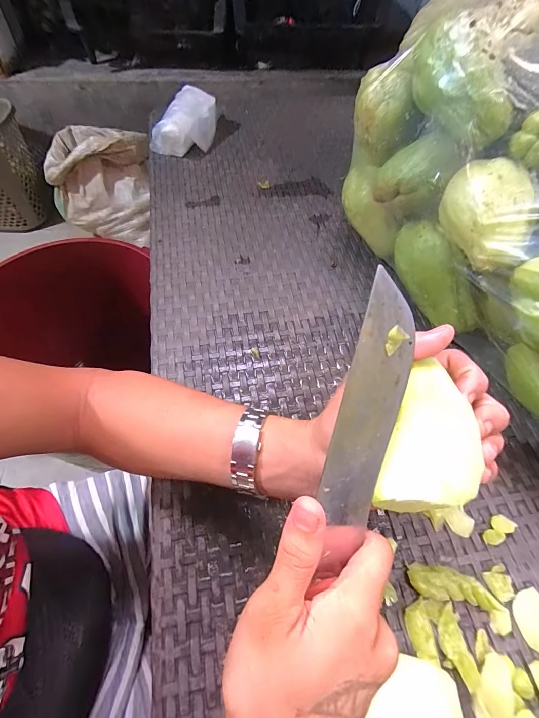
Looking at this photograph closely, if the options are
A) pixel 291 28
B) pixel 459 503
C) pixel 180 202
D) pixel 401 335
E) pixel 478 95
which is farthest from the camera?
pixel 291 28

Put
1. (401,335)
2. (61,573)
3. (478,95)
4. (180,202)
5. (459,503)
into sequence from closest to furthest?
1. (401,335)
2. (459,503)
3. (478,95)
4. (61,573)
5. (180,202)

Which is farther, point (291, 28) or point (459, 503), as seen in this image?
point (291, 28)

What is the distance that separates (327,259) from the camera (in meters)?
0.474

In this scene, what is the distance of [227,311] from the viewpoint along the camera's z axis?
1.387ft

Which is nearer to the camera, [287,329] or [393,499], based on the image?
[393,499]

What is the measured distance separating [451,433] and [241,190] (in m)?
0.477

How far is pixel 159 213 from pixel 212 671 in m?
0.527

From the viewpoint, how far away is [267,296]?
438 millimetres

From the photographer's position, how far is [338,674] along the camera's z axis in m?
0.175

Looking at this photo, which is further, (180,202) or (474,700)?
(180,202)

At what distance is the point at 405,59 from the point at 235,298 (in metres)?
0.300

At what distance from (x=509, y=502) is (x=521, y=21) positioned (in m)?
0.429

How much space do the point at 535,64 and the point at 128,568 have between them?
26.71 inches

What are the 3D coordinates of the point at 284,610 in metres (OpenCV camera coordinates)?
(0.007, 0.128, 0.178)

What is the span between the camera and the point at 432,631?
286mm

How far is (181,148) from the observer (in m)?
0.541

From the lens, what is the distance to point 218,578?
0.961 ft

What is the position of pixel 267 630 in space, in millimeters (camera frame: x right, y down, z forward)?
(-2, 137, 176)

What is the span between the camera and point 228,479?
25.1 centimetres

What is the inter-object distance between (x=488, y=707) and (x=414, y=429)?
23.0cm

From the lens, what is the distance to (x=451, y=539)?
0.322 meters

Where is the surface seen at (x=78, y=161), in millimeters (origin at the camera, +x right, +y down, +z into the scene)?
(-625, -650, 1018)
